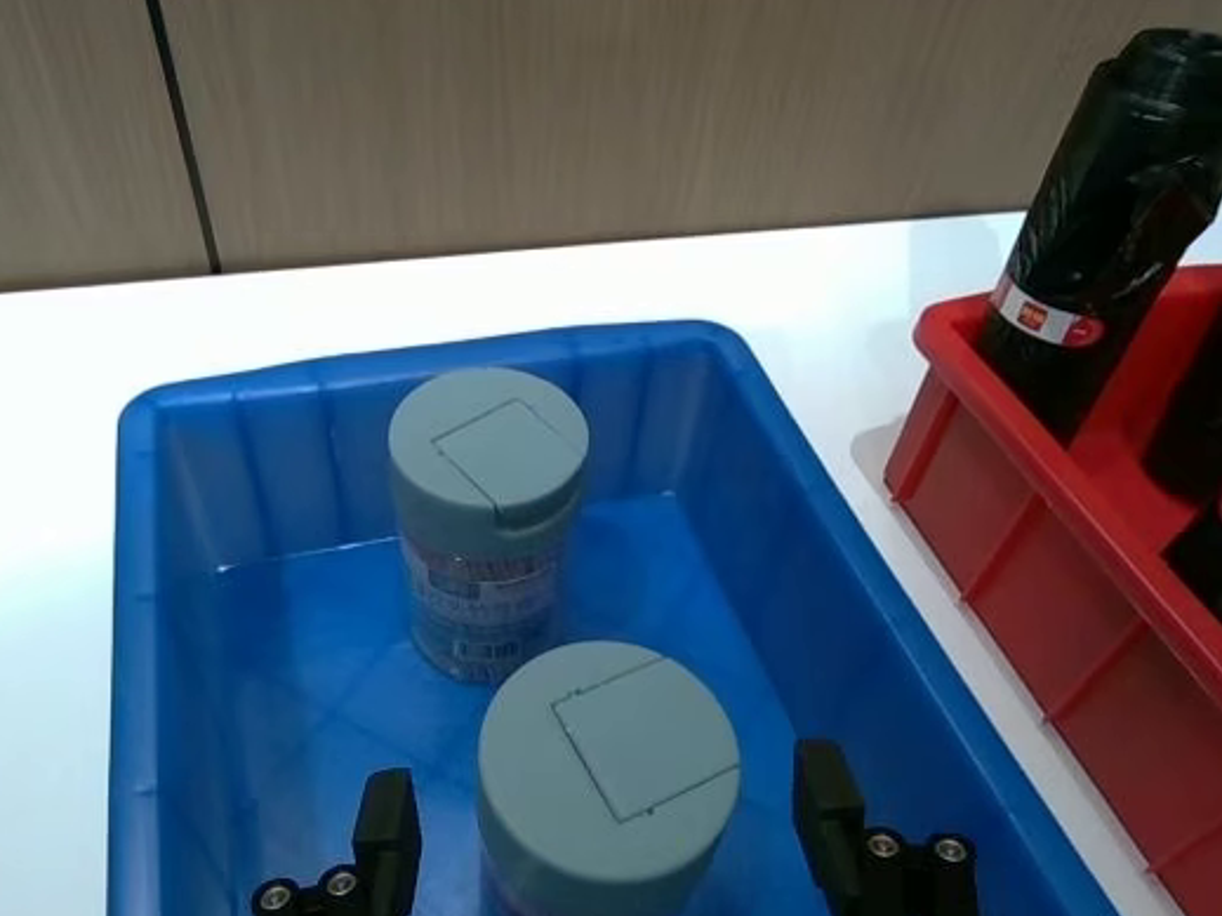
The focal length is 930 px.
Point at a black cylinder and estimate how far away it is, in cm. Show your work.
Location: (1166, 116)
Opposite edges: (1040, 186), (1181, 253)
Size in the image = √((1181 − 1040)² + (253 − 186)²) = 156 px
Real size ≈ 3.8 cm
Distance = focal length × real size ÷ size in the image = 930 × 3.8 ÷ 156 = 22.7 cm
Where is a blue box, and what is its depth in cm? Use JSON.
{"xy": [271, 681], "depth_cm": 25.4}
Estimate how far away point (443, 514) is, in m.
0.205
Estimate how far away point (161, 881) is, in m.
0.156
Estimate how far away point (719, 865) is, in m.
0.236
